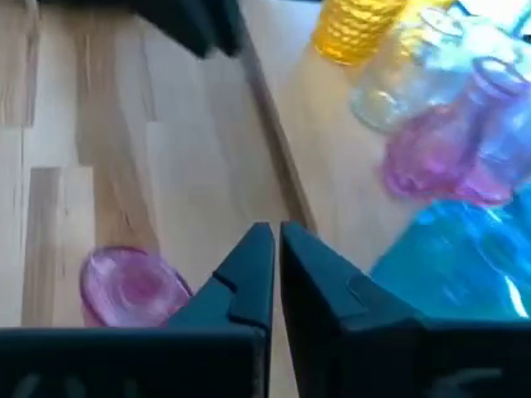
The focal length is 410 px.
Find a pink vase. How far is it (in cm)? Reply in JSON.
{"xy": [433, 145], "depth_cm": 29.1}
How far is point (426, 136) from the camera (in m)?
0.292
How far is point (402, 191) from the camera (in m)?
0.323
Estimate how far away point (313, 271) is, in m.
0.075
